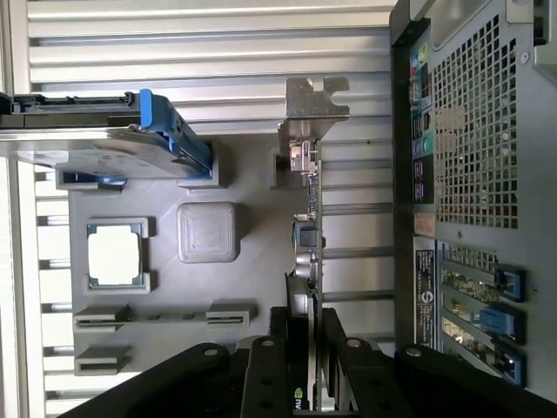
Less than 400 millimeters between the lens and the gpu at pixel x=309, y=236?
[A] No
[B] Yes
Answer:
[B]
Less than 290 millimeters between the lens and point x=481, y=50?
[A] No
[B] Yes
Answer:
[B]
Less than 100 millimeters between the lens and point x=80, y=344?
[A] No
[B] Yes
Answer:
[A]
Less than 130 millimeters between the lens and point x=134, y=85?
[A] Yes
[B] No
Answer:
[B]
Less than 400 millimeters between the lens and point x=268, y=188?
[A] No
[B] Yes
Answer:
[B]
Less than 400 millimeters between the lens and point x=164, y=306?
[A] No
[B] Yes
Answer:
[B]
